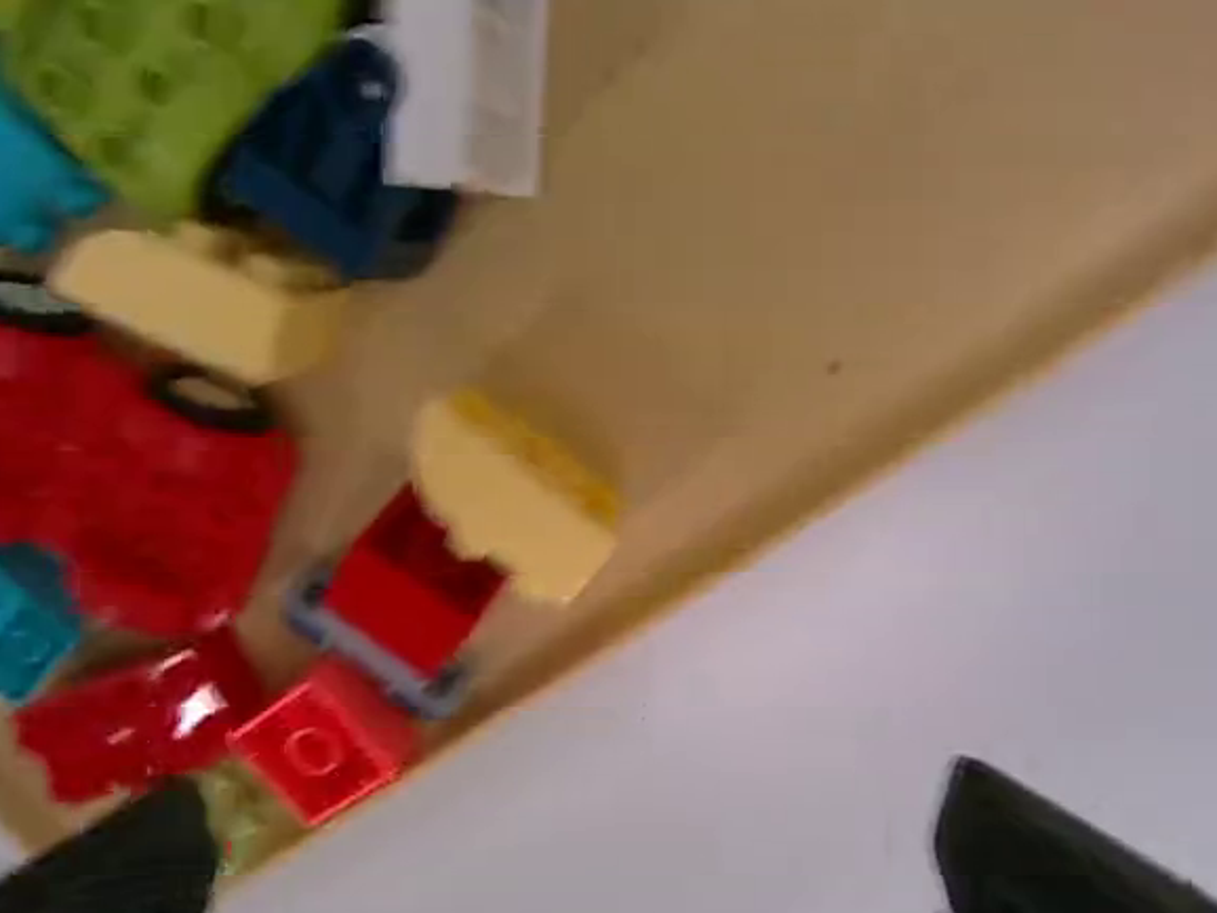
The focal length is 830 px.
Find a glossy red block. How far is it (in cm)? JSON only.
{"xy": [329, 745], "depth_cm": 20.6}
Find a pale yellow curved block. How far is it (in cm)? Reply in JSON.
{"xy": [516, 499], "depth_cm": 16.6}
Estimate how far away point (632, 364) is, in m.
0.186
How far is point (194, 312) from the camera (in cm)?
16.3
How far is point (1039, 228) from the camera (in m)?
0.165
